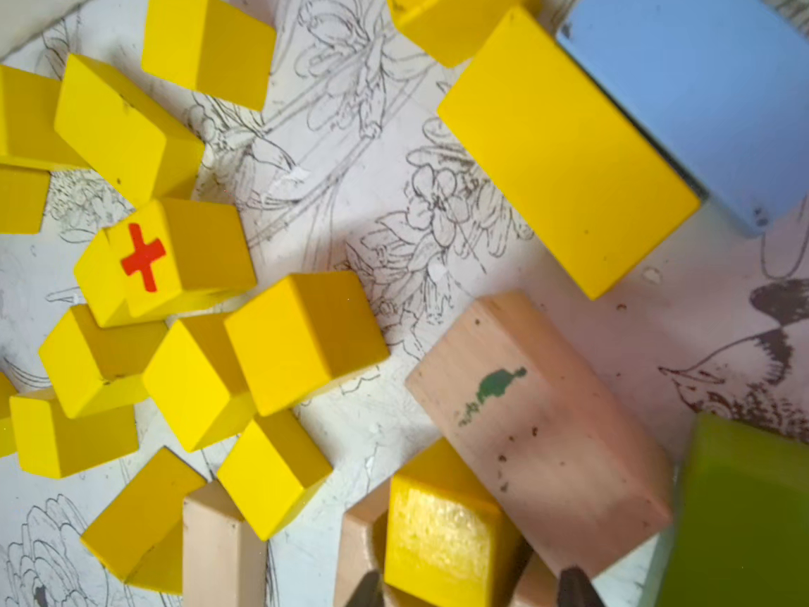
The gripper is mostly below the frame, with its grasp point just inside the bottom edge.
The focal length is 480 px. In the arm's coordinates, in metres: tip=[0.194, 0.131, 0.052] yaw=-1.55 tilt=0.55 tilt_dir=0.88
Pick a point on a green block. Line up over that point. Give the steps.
Green block: pixel (776, 526)
Where the gripper would land: (505, 551)
Gap right in the image ≈ 0.052 m
Gap up in the image ≈ 0.019 m
Image right, in the arm's axes = (cos(yaw), sin(yaw)) = (cos(-1.55), sin(-1.55)) = (0.021, -1.000)
Image up, in the arm's axes = (-sin(yaw), cos(yaw)) = (1.000, 0.021)
Move = gap right × image right + gap up × image up = 0.052 × (0.021, -1.000) + 0.019 × (1.000, 0.021) = (0.020, -0.052) m
Goal = tip + move = (0.194, 0.131) + (0.020, -0.052) = (0.214, 0.079) m
Distance to move = √(0.020² + (-0.052)²) = 0.056 m
Lined up already (within 0.02 m)? 0.056 ≥ 0.02, so no
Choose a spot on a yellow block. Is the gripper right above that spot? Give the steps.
Yellow block: pixel (588, 182)
Where the gripper would land: (505, 551)
Gap right in the image ≈ 0.014 m
Gap up in the image ≈ 0.080 m
Image right, in the arm's axes = (cos(yaw), sin(yaw)) = (cos(-1.55), sin(-1.55)) = (0.021, -1.000)
Image up, in the arm's axes = (-sin(yaw), cos(yaw)) = (1.000, 0.021)
Move = gap right × image right + gap up × image up = 0.014 × (0.021, -1.000) + 0.080 × (1.000, 0.021) = (0.080, -0.012) m
Goal = tip + move = (0.194, 0.131) + (0.080, -0.012) = (0.274, 0.119) m
Distance to move = √(0.080² + (-0.012)²) = 0.081 m
Lined up (within 0.02 m)? 0.081 ≥ 0.02, so no
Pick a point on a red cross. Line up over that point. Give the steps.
Red cross: pixel (141, 259)
Where the gripper would land: (505, 551)
Gap right in the image ≈ -0.122 m
Gap up in the image ≈ 0.064 m
Image right, in the arm's axes = (cos(yaw), sin(yaw)) = (cos(-1.55), sin(-1.55)) = (0.021, -1.000)
Image up, in the arm's axes = (-sin(yaw), cos(yaw)) = (1.000, 0.021)
Move = gap right × image right + gap up × image up = -0.122 × (0.021, -1.000) + 0.064 × (1.000, 0.021) = (0.061, 0.123) m
Goal = tip + move = (0.194, 0.131) + (0.061, 0.123) = (0.255, 0.254) m
Distance to move = √(0.061² + 0.123²) = 0.137 m
Lined up already (within 0.02 m)? 0.137 ≥ 0.02, so no
